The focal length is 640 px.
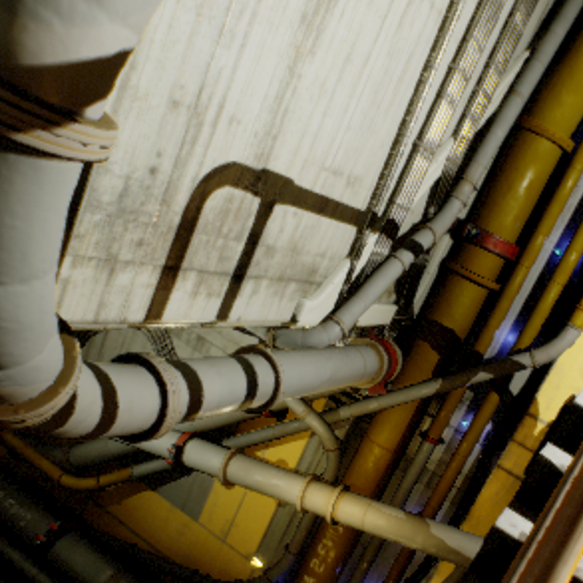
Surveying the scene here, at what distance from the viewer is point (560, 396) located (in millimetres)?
8686

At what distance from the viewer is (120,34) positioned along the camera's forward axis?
2363 millimetres

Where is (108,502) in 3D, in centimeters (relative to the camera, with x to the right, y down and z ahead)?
(-361, 433, 1301)

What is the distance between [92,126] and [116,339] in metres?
11.0

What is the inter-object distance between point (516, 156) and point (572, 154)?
39.0 inches

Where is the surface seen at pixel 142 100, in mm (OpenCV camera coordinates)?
(-826, -1064, 4164)

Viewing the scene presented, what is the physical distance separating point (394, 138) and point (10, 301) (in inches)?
196

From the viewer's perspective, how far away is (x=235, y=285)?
576cm

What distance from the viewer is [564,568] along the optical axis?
100 centimetres

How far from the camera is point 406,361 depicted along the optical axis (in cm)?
971

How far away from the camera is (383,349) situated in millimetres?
8100

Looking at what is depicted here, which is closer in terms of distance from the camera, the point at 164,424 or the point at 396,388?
the point at 164,424

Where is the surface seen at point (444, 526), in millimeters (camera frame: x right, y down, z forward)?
(2181, 3363, 8451)

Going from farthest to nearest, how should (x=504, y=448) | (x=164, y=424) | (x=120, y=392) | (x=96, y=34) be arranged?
(x=504, y=448), (x=164, y=424), (x=120, y=392), (x=96, y=34)

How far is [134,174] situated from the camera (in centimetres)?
435

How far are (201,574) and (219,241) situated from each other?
8560 mm

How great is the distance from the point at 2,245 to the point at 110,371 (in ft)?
6.21

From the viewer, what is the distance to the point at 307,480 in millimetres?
9452

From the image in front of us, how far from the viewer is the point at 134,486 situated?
1268cm

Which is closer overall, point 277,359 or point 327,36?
point 327,36

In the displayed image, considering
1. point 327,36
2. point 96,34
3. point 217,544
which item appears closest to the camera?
point 96,34

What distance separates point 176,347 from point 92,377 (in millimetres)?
8339

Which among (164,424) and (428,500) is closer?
(164,424)
